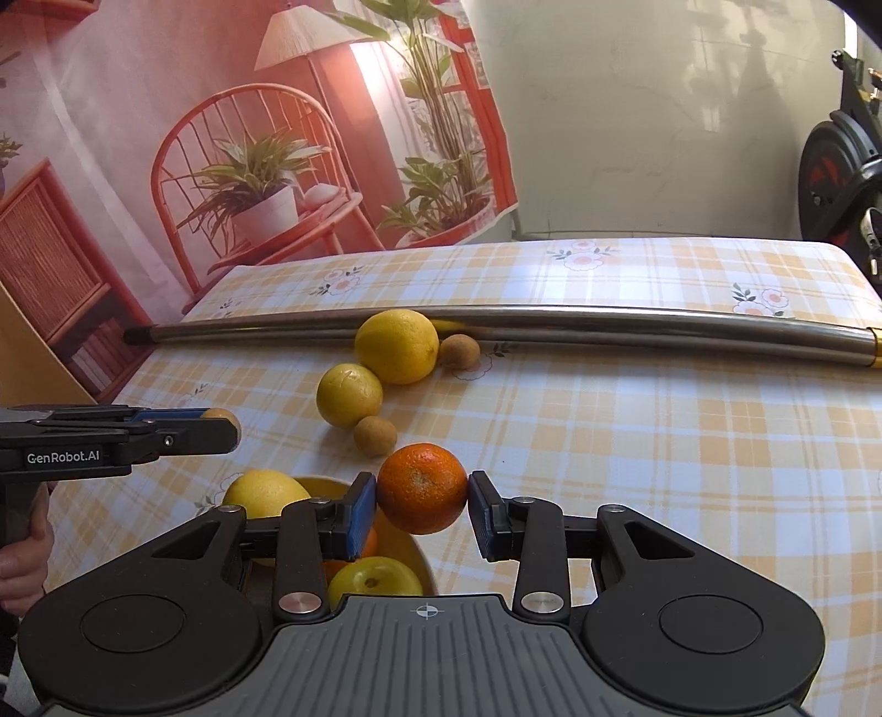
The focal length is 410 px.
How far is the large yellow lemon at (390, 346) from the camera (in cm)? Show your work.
Physical size ≈ 6.1 cm
Endpoints: (354, 346), (438, 346)
Size in the image = 438 − 354 = 84 px
Distance from the camera = focal length × physical size / size in the image = 410 × 6.1 / 84 = 29.8 cm
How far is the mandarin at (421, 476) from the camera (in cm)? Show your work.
Physical size ≈ 3.1 cm
Endpoints: (421, 443), (421, 534)
Size in the image = 534 − 443 = 91 px
Distance from the camera = focal length × physical size / size in the image = 410 × 3.1 / 91 = 14.0 cm
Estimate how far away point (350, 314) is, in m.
0.36
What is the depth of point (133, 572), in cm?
5.5
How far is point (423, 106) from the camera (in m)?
0.83
